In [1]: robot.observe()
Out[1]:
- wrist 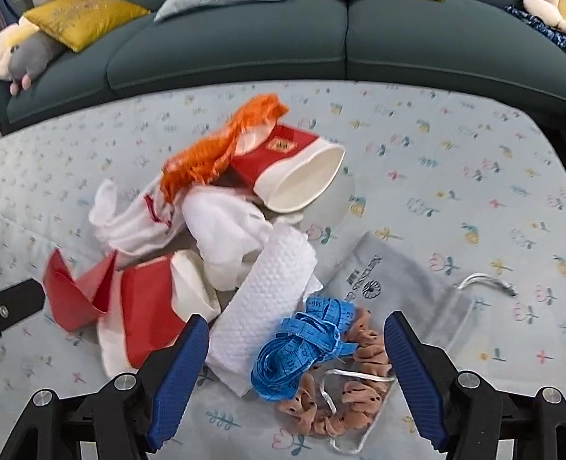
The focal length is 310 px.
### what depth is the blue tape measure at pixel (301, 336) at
About 0.160 m.

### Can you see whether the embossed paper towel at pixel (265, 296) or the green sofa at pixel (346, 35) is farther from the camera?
The green sofa.

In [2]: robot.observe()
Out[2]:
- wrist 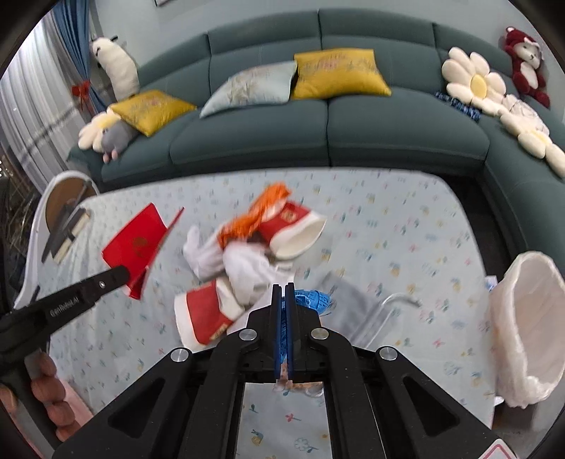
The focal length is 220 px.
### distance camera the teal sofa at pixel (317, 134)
About 0.718 m.

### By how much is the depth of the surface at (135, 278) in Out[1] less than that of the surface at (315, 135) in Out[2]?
0.518 m.

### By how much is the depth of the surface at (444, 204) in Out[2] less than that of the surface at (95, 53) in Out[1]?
0.476 m.

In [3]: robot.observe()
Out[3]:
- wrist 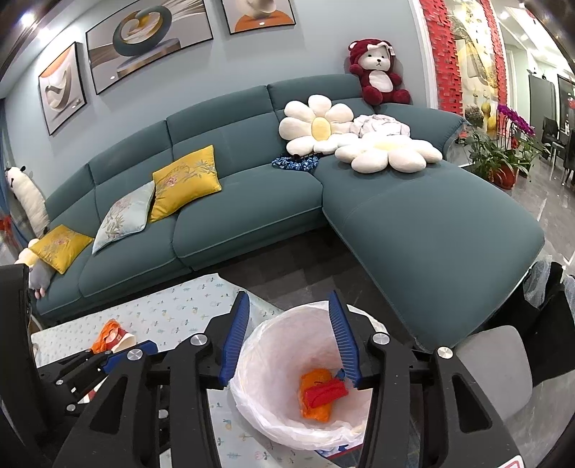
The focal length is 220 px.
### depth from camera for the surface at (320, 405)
About 0.403 m.

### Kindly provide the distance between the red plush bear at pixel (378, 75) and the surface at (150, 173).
About 1.757 m.

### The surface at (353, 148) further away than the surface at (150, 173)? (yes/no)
No.

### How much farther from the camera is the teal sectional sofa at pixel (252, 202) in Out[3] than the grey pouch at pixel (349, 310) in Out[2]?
0.683 m.

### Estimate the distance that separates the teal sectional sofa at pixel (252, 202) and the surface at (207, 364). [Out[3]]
About 0.890 m.

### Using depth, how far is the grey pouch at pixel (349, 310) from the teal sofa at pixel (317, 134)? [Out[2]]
About 0.661 m.

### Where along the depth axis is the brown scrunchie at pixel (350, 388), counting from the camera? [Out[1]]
About 0.158 m.

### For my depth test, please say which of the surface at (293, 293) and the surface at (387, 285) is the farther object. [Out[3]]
The surface at (293, 293).

